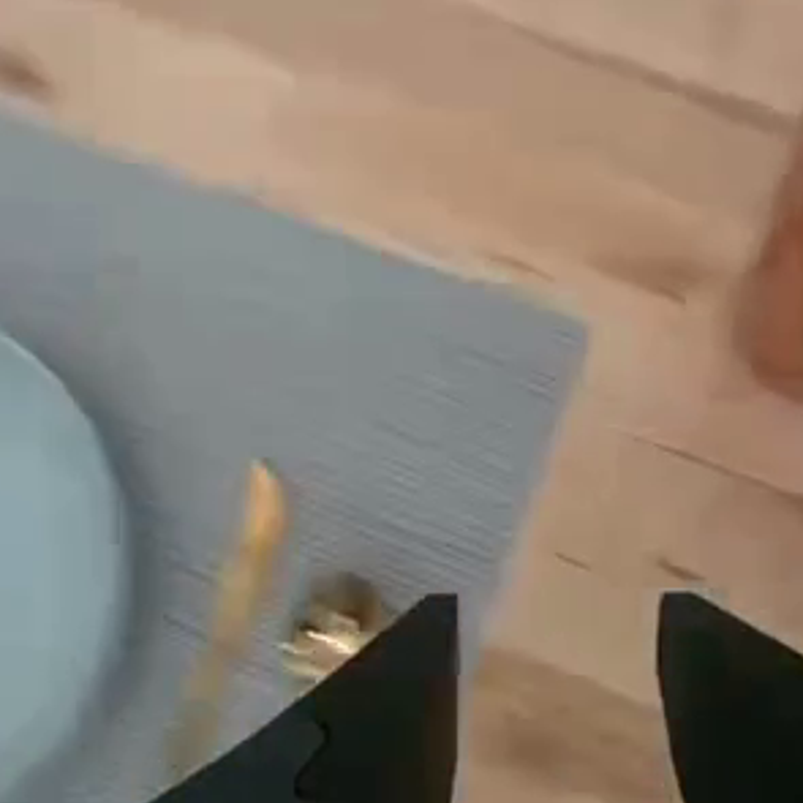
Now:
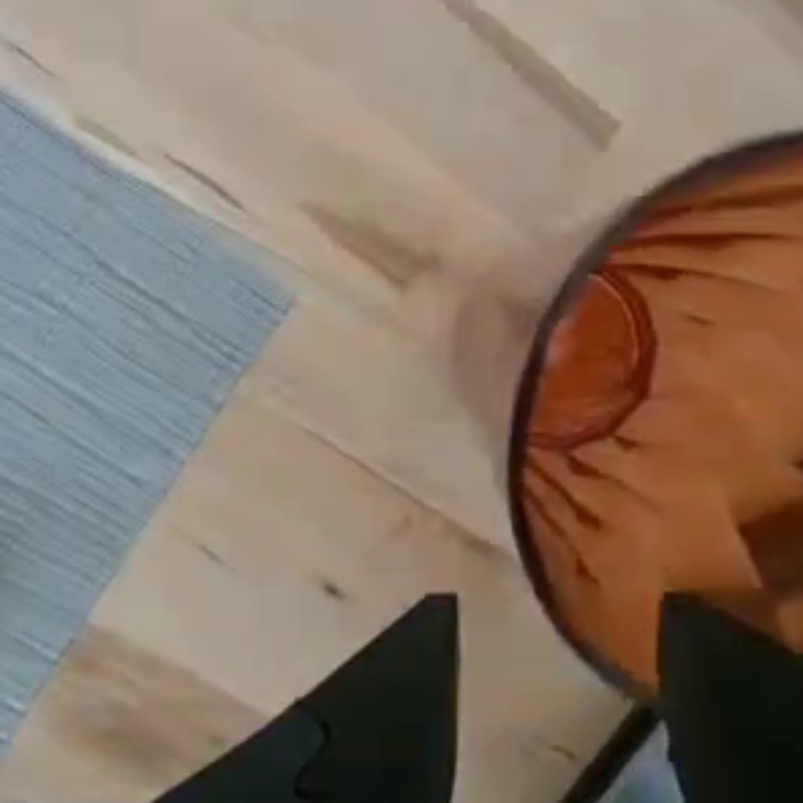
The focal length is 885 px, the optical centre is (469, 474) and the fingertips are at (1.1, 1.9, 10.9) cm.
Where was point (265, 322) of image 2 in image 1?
[575, 354]
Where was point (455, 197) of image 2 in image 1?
[694, 217]
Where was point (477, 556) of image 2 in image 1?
out of view
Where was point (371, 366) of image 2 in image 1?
[670, 369]
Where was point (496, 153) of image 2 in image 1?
[719, 174]
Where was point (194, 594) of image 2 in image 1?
[564, 599]
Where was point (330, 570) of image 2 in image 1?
[671, 553]
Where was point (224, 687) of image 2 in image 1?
[608, 685]
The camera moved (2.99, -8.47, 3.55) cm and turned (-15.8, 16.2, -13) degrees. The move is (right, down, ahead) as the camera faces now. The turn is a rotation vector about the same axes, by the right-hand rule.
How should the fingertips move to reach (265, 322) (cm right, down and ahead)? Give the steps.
In image 1: (575, 354)
Lens distortion: small
With the camera's turn undone = (575, 354) rotated by (15.8, -16.2, 13) degrees = (378, 89)
Disparity in y = 89 - 322 = -233 px
Pixels from centre = 89 - 474 = -385 px
Depth = (focal length * move down - pixels from centre * move ahead) / disparity = (885 * (-8.47) - (-385) * 3.55) / (-233) = (-7495.95 - (-1366.75)) / (-233) = -6129.2 / (-233) = 26.3 cm
Right of the camera = (x - centre x) * depth / focal length = (265 - 469) * 26.3 / 885 = -6.1 cm
Down from the camera = (y - centre y) * depth / focal length = (322 - 474) * 26.3 / 885 = -4.5 cm
Offset = (right, down, depth) - fingertips = (-6.1, -4.5, 26.3) - (1.1, 1.9, 10.9) = (-7.2, -6.4, 15.4) cm
Is that point where the fingertips would close? no
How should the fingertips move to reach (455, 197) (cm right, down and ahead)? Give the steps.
In image 1: (694, 217)
Lens distortion: small
With the camera's turn undone = (694, 217) rotated by (15.8, -16.2, 13) degrees = (536, -23)
Disparity in y = -23 - 197 = -220 px
Pixels from centre = -23 - 474 = -497 px
Depth = (focal length * move down - pixels from centre * move ahead) / disparity = (885 * (-8.47) - (-497) * 3.55) / (-220) = (-7495.95 - (-1764.35)) / (-220) = -5731.6 / (-220) = 26.1 cm
Right of the camera = (x - centre x) * depth / focal length = (455 - 469) * 26.1 / 885 = -0.4 cm
Down from the camera = (y - centre y) * depth / focal length = (197 - 474) * 26.1 / 885 = -8.2 cm
Offset = (right, down, depth) - fingertips = (-0.4, -8.2, 26.1) - (1.1, 1.9, 10.9) = (-1.5, -10.1, 15.2) cm
Is that point where the fingertips would close? no
